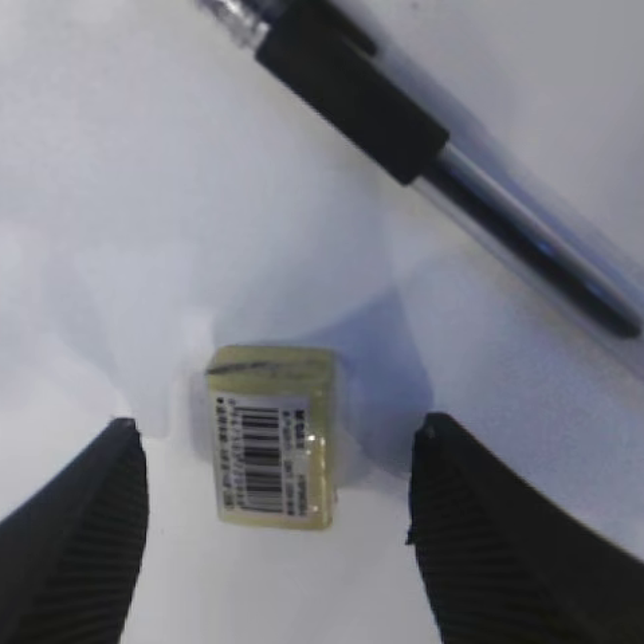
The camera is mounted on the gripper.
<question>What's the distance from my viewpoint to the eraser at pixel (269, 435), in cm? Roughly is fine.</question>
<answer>Its depth is about 12 centimeters.</answer>
